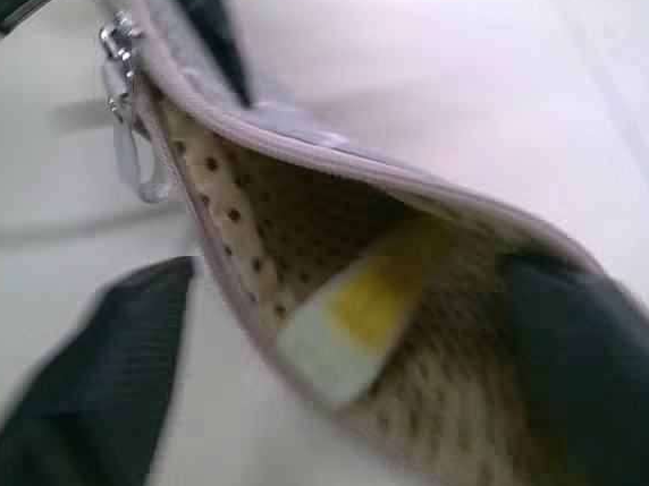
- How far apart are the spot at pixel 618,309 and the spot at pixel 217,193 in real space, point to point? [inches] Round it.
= 3
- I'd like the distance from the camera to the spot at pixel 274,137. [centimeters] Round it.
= 10
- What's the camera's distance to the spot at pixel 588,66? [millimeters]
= 310
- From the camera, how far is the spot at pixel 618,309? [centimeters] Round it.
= 7
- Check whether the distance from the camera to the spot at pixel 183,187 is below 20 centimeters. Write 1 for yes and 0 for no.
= 1
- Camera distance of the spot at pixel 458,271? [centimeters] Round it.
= 13
